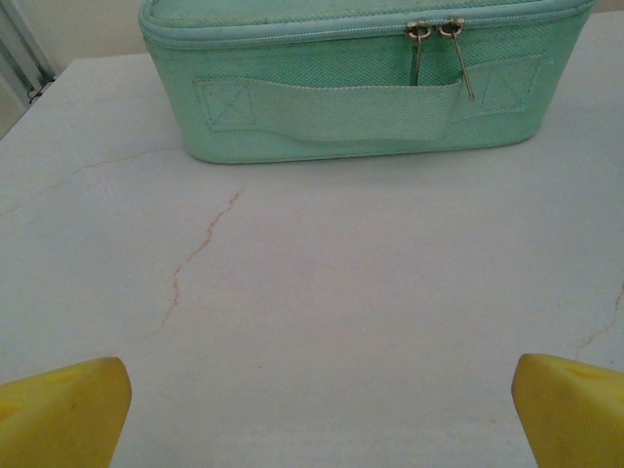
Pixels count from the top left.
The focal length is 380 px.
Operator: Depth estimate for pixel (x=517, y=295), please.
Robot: 18 cm.
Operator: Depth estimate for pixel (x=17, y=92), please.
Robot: 40 cm.
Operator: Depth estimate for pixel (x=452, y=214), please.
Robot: 21 cm.
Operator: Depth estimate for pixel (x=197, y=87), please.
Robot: 21 cm.
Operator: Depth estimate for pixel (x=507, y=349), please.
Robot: 16 cm.
